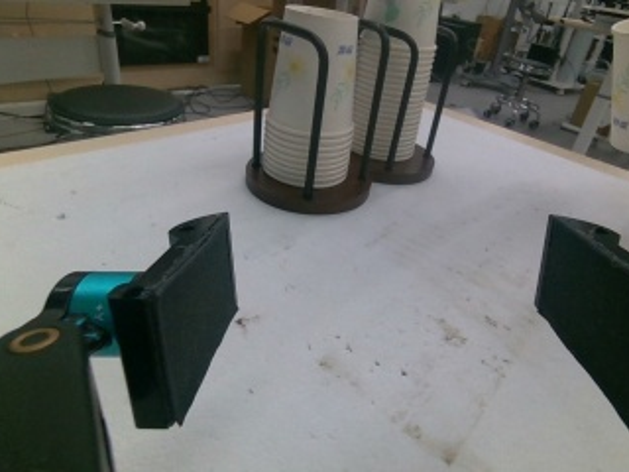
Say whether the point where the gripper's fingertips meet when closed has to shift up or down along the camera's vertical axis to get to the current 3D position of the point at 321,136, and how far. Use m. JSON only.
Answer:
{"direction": "up", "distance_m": 0.082}

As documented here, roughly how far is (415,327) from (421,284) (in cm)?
4.2

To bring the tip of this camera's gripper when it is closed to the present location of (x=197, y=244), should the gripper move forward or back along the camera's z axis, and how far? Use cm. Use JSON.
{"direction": "back", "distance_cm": 2.5}

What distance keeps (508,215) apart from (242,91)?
274.5 cm

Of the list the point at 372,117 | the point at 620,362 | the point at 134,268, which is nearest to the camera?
the point at 620,362

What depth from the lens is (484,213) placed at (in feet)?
1.21

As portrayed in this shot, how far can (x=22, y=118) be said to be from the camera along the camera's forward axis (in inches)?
79.20

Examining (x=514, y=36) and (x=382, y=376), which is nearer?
(x=382, y=376)

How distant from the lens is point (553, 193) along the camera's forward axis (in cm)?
42.7

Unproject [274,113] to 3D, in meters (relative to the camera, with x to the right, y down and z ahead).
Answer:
(-0.030, -0.094, 0.329)

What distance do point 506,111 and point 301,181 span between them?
346.7 cm

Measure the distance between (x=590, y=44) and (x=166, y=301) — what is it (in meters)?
4.80

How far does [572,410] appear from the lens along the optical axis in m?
0.20

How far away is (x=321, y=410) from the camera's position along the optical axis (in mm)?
188

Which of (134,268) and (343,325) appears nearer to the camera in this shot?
(343,325)

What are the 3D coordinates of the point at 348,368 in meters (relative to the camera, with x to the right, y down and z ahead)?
(0.017, 0.065, 0.209)

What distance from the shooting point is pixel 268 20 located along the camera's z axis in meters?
0.29

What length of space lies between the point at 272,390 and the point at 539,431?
124 millimetres

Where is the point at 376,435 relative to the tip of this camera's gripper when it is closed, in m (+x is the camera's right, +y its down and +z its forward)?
(0.008, 0.078, 0.068)

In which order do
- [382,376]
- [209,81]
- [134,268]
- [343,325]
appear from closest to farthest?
[382,376], [343,325], [134,268], [209,81]

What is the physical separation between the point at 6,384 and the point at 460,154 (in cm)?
49.7

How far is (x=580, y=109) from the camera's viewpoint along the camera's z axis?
9.751 feet

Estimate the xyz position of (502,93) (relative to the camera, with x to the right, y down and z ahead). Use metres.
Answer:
(1.611, -1.224, 3.532)

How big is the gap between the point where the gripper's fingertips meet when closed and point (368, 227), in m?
0.22

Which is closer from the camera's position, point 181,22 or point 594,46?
point 181,22

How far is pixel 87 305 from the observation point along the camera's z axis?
0.08 metres

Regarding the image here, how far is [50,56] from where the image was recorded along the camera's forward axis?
1779 mm
